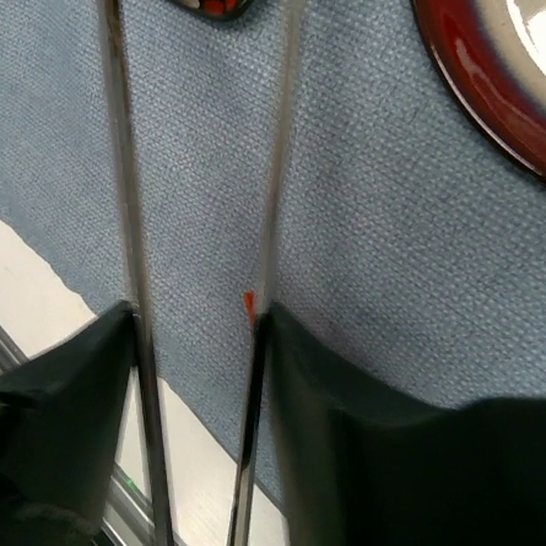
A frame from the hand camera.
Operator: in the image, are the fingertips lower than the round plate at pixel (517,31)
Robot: yes
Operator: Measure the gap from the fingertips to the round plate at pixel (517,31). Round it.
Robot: approx 5in
